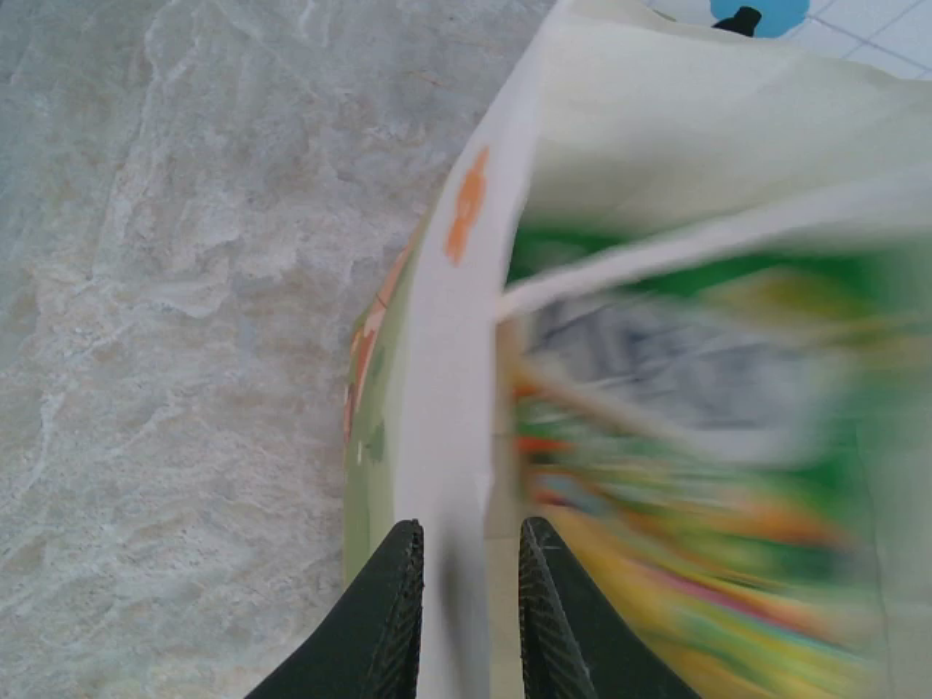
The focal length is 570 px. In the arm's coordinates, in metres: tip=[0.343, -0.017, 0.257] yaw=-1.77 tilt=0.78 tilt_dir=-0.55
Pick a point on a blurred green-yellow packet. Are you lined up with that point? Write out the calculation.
Blurred green-yellow packet: pixel (701, 481)
Where the gripper would land if lowered vertically: (331, 509)
Gap right in the image ≈ 0.100 m
Gap up in the image ≈ 0.012 m
Image right, in the arm's axes = (cos(yaw), sin(yaw)) = (cos(-1.77), sin(-1.77)) = (-0.198, -0.980)
Image up, in the arm's axes = (-sin(yaw), cos(yaw)) = (0.980, -0.198)
Move = gap right × image right + gap up × image up = 0.100 × (-0.198, -0.980) + 0.012 × (0.980, -0.198) = (-0.008, -0.100) m
Goal = tip + move = (0.343, -0.017) + (-0.008, -0.100) = (0.335, -0.117) m
Distance to move = √((-0.008)² + (-0.100)²) = 0.100 m
Lined up (within 0.02 m)? 0.100 ≥ 0.02, so no
